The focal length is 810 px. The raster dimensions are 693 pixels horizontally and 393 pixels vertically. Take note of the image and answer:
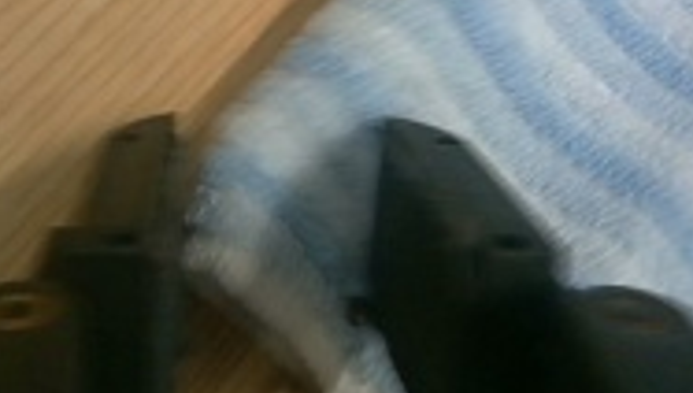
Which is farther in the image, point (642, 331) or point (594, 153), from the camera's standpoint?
point (594, 153)

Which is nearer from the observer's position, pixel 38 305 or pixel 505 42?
pixel 38 305

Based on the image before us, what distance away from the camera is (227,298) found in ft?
0.305

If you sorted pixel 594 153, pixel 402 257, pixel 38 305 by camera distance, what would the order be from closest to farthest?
pixel 38 305
pixel 402 257
pixel 594 153

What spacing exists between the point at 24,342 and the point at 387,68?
5.7 centimetres

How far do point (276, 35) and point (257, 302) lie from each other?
0.148ft

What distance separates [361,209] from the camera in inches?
3.92

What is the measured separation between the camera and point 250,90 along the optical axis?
0.114m

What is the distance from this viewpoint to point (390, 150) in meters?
0.095

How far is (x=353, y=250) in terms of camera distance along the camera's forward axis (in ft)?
0.324

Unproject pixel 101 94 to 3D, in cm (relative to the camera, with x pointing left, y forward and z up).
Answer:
(3.5, 11.0, 1.5)

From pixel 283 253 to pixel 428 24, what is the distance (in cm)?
3.5

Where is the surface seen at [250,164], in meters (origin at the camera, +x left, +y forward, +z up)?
(0.012, 0.095, 0.004)

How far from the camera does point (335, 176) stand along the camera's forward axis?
0.099 meters

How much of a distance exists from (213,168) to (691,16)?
7.6 centimetres

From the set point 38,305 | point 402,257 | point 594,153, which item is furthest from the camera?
point 594,153

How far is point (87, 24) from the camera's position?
0.111m

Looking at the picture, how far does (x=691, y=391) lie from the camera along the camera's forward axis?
6.7 centimetres

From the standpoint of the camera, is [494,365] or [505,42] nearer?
[494,365]

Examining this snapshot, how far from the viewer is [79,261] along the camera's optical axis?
7.2 centimetres

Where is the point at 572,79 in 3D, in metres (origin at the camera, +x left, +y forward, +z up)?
(-0.030, 0.115, 0.016)
